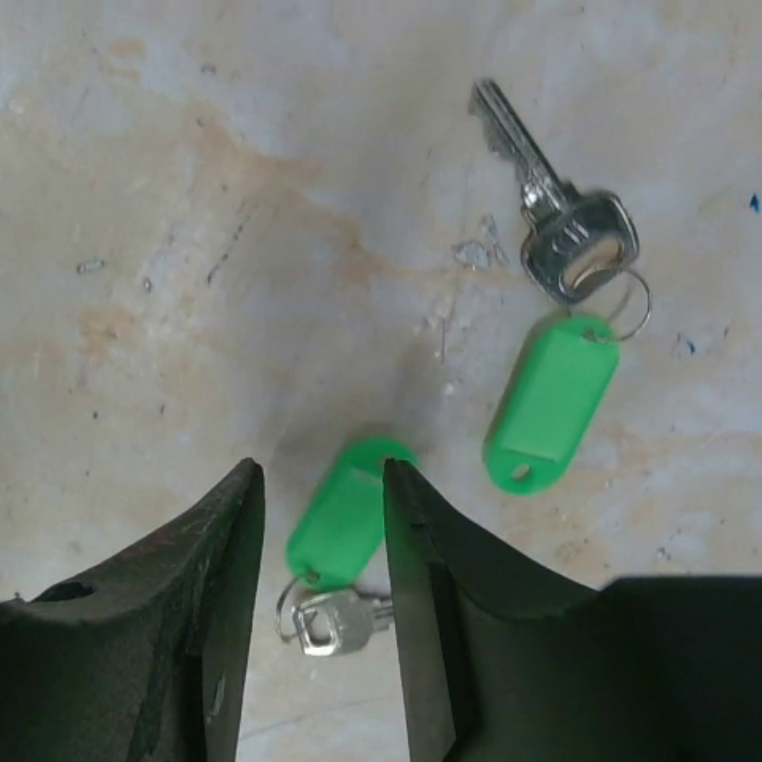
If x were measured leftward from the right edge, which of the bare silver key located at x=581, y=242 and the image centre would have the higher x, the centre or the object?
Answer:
the centre
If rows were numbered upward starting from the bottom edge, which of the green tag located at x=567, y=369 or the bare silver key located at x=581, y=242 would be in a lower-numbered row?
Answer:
the green tag
